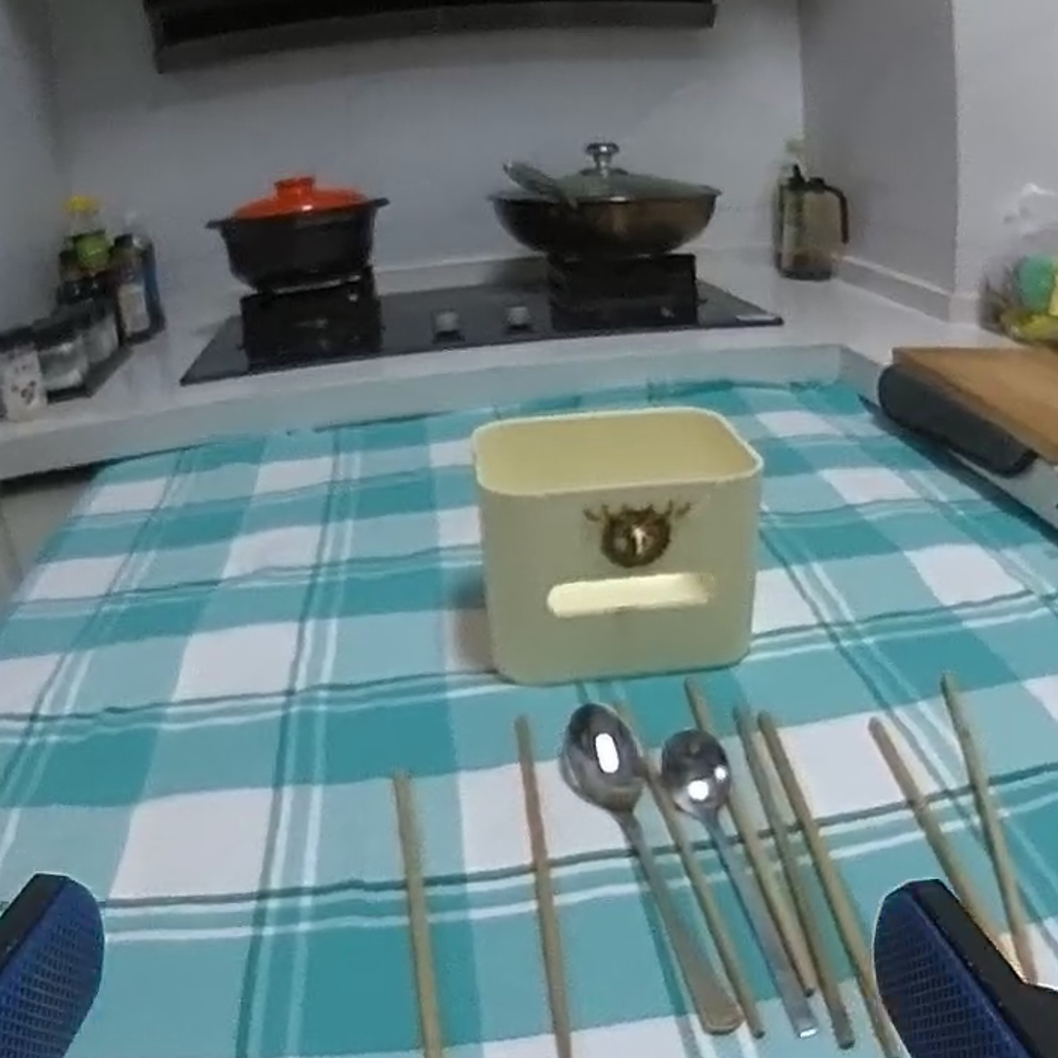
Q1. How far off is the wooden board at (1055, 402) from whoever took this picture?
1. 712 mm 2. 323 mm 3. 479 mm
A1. 1.

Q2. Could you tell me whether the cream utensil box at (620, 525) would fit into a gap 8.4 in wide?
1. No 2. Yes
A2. 2.

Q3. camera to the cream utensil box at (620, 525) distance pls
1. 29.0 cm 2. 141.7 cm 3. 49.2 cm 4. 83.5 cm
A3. 3.

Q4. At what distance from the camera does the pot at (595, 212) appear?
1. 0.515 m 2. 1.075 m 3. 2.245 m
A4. 2.

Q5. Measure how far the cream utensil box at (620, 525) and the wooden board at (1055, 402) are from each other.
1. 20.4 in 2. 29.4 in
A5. 1.

